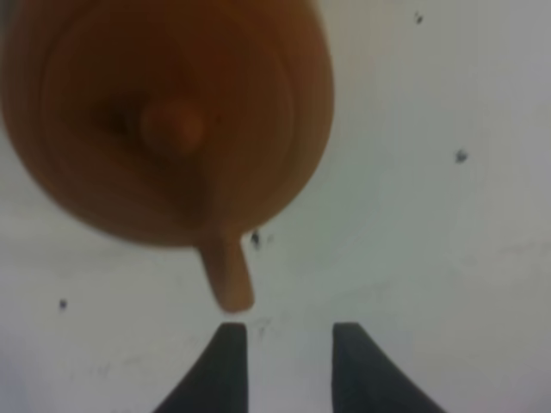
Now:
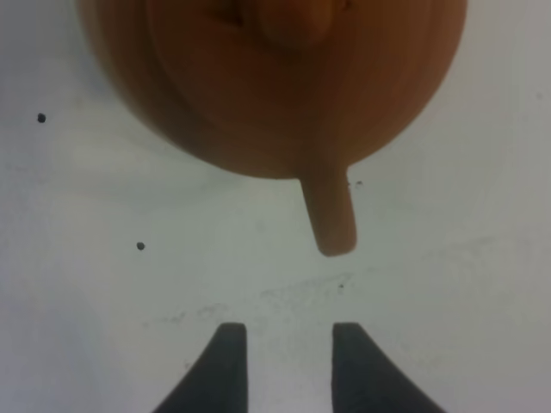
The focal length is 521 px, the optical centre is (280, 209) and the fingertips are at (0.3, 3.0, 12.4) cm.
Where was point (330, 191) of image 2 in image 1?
[223, 260]
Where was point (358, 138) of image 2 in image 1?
[244, 214]
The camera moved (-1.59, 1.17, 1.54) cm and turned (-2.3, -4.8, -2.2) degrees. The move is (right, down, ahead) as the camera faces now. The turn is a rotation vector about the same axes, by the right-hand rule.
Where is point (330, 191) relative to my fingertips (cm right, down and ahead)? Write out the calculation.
Match in image 1: (223, 260)
Lens distortion: small
With the camera's turn undone = (223, 260) rotated by (2.3, 4.8, 2.2) degrees = (265, 237)
Disparity in x = 265 − 330 = -65 px
Pixels from centre = 265 − 280 = -15 px
Depth = (focal length × move right − pixels from centre × move ahead) ÷ disparity = (521 × (-1.59) − (-15) × 1.54) ÷ (-65) = (-828.39 − (-23.1)) ÷ (-65) = -805.29 ÷ (-65) = 12.4 cm
Right of the camera = (x − centre x) × depth ÷ focal length = (330 − 280) × 12.4 ÷ 521 = 1.2 cm
Down from the camera = (y − centre y) × depth ÷ focal length = (191 − 209) × 12.4 ÷ 521 = -0.4 cm
Offset = (right, down, depth) − fingertips = (1.2, -0.4, 12.4) − (0.3, 3.0, 12.4) = (0.9, -3.4, 0.0) cm
Would closing now pinch that exact spot? no
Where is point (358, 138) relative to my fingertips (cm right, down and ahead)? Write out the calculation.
Match in image 1: (244, 214)
Lens distortion: small
With the camera's turn undone = (244, 214) rotated by (2.3, 4.8, 2.2) degrees = (288, 193)
Disparity in x = 288 − 358 = -70 px
Pixels from centre = 288 − 280 = 8 px
Depth = (focal length × move right − pixels from centre × move ahead) ÷ disparity = (521 × (-1.59) − 8 × 1.54) ÷ (-70) = (-828.39 − 12.32) ÷ (-70) = -840.71 ÷ (-70) = 12.0 cm
Right of the camera = (x − centre x) × depth ÷ focal length = (358 − 280) × 12.0 ÷ 521 = 1.8 cm
Down from the camera = (y − centre y) × depth ÷ focal length = (138 − 209) × 12.0 ÷ 521 = -1.6 cm
Offset = (right, down, depth) − fingertips = (1.8, -1.6, 12.0) − (0.3, 3.0, 12.4) = (1.5, -4.6, -0.4) cm
Would closing now pinch that exact spot? no
